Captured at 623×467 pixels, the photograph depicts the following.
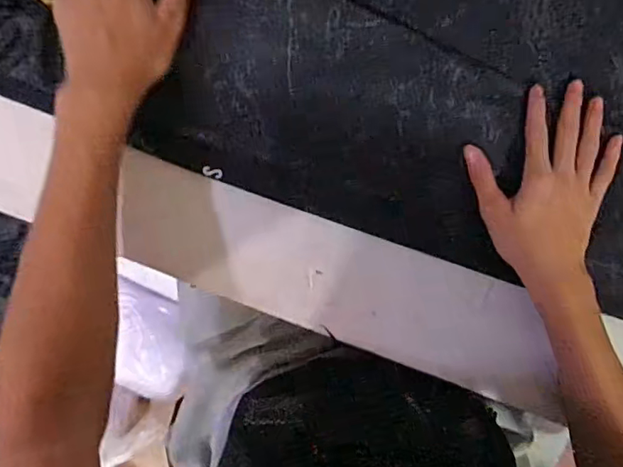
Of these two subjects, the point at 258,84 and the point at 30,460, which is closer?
the point at 30,460

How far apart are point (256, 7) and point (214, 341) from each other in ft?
1.009

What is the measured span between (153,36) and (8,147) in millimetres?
156

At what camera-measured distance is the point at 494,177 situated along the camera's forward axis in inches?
17.78

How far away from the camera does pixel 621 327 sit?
1.588ft

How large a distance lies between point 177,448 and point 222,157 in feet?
1.009

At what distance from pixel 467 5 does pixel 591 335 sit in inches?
11.76

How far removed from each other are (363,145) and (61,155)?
23.3 centimetres

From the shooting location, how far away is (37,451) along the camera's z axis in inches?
12.45

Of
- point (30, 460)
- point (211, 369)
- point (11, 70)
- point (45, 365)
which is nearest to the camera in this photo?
point (30, 460)

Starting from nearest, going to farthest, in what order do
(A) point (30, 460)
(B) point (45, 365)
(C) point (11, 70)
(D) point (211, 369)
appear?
(A) point (30, 460) < (B) point (45, 365) < (C) point (11, 70) < (D) point (211, 369)

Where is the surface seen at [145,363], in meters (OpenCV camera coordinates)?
(-0.360, 0.285, 1.226)

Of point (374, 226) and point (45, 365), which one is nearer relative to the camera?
point (45, 365)

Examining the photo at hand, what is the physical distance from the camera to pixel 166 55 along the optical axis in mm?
428

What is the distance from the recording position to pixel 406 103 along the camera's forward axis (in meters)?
0.461

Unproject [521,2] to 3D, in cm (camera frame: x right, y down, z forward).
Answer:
(18.6, -20.5, 46.0)

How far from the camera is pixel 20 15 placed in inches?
17.04

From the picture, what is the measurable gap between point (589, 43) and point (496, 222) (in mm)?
187

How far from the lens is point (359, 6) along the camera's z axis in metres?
0.451

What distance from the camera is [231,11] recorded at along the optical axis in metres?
0.444

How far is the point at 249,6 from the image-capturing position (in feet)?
1.456

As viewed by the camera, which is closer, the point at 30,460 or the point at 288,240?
the point at 30,460

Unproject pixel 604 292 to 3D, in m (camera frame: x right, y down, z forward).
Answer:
(0.275, 0.056, 0.487)
